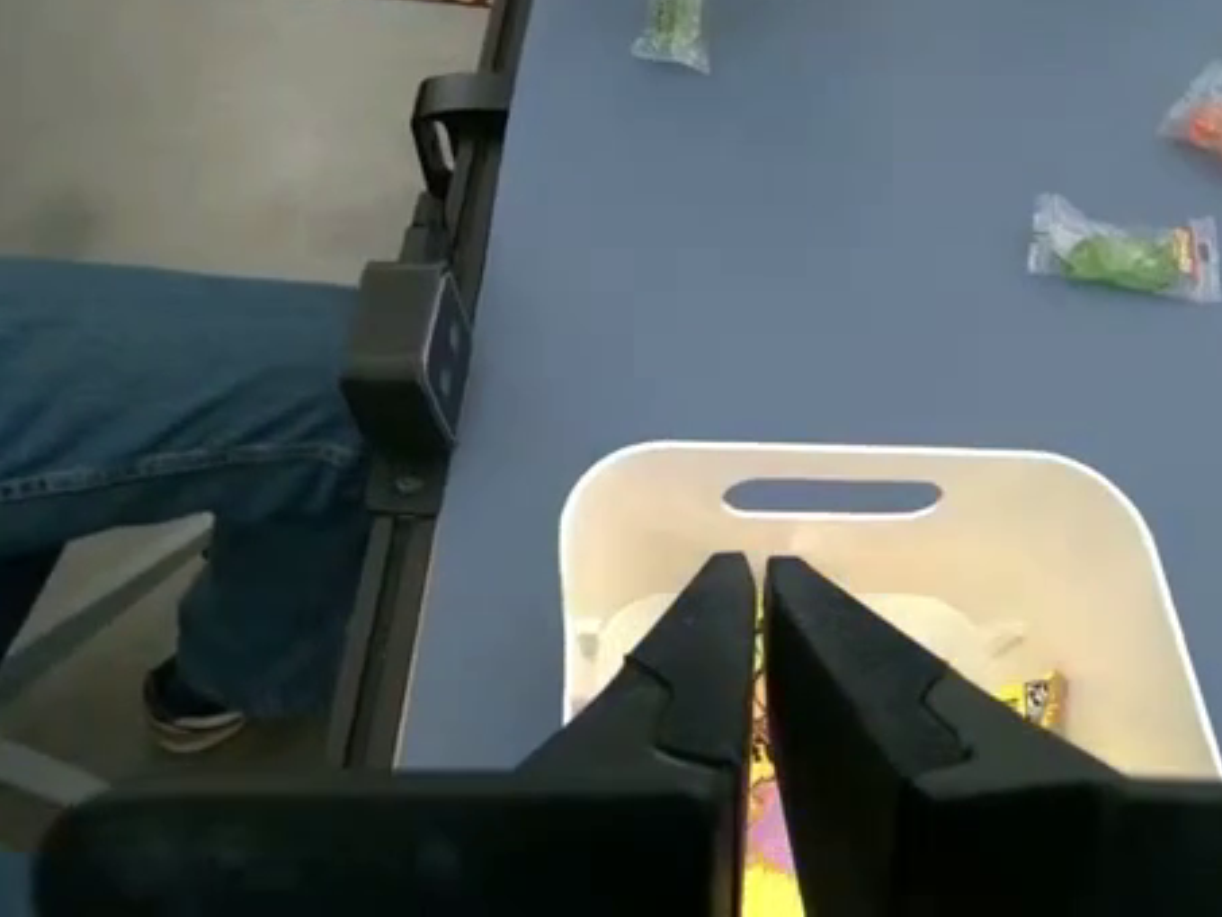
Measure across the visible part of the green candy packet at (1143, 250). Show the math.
Real size ≈ 8.0 cm
Opposite edges: (1034, 233), (1218, 262)
Apparent size = √((1218 - 1034)² + (262 - 233)²) = 186 px
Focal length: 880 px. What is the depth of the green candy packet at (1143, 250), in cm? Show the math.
Distance = focal length · real size / apparent size = 880 · 8.0 / 186 = 37.8 cm
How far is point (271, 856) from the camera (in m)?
0.04
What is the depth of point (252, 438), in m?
0.56
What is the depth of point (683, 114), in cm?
38.4
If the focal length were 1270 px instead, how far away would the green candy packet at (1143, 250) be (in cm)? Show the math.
Distance = focal length · real size / apparent size = 1270 · 8.0 / 186 = 54.6 cm
